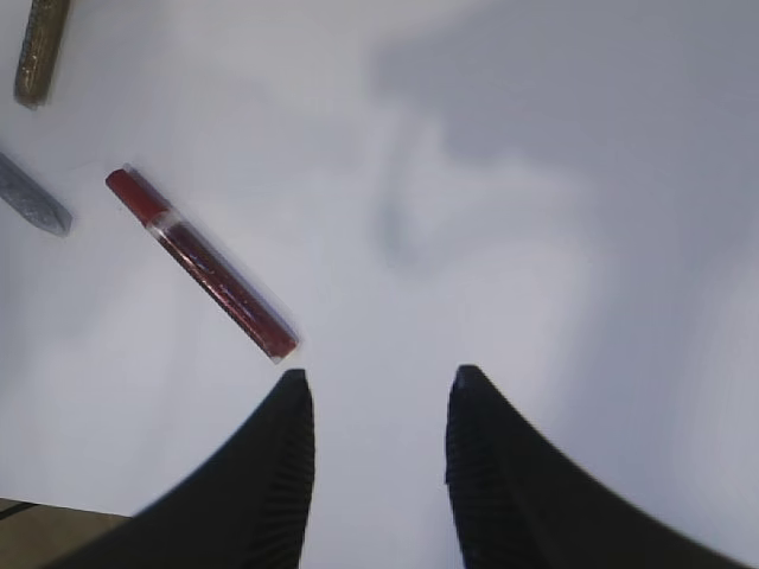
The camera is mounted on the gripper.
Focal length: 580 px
How far are the tips of the gripper jaws from the gold pen at <40, 23>? Tell me briefly.
28.9 cm from the fingertips.
With respect to the gripper, is the red pen at <193, 254> located on the left or on the right? Tell me briefly.
Left, as far as I can tell.
How far forward of the tool tip is the red pen at <193, 254>, along the tool axis? Tell me briefly.
Estimated 17.6 cm.
